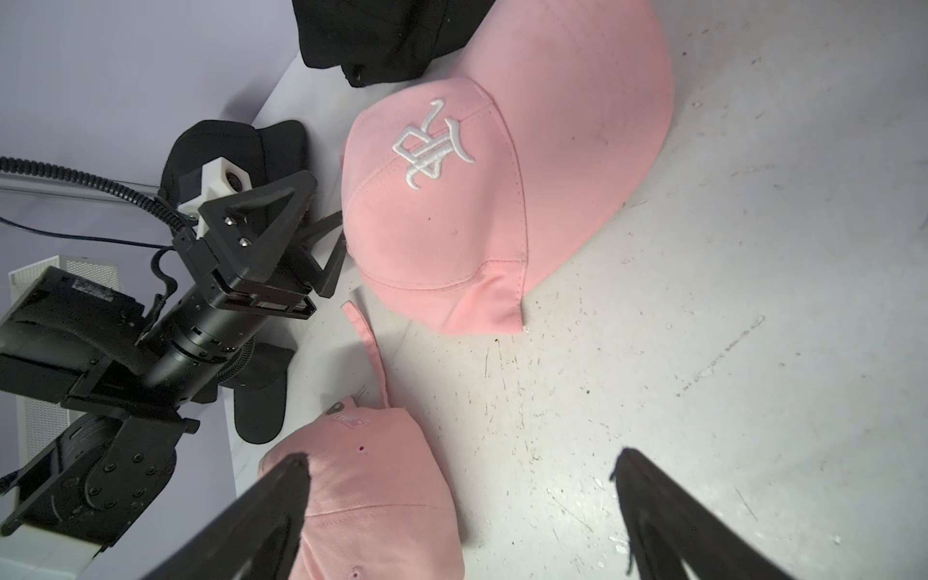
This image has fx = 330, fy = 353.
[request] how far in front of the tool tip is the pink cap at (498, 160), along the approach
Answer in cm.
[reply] 11.9 cm.
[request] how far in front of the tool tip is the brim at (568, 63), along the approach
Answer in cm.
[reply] 12.4 cm.
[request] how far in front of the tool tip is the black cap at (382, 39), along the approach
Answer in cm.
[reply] 23.2 cm.
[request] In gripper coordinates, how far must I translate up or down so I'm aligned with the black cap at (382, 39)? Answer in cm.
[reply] 13.3 cm up.
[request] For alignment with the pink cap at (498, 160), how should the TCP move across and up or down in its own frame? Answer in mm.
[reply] 20 mm right / 66 mm up.
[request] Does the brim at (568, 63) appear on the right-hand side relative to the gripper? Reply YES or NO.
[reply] YES.
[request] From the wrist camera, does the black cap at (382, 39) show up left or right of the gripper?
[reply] Left.
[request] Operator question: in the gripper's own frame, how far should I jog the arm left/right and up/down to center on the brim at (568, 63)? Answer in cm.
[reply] 5.2 cm right / 10.7 cm up.
